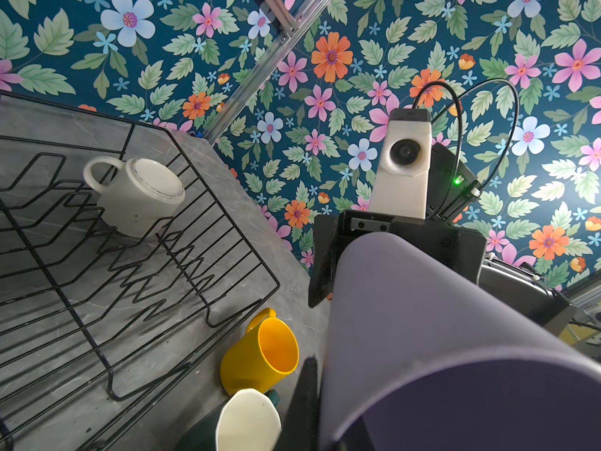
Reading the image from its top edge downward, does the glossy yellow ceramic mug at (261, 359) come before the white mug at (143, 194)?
no
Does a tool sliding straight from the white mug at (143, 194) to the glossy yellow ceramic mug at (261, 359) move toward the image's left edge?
no
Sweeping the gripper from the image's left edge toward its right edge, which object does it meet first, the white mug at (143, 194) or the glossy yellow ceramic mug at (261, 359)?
the white mug
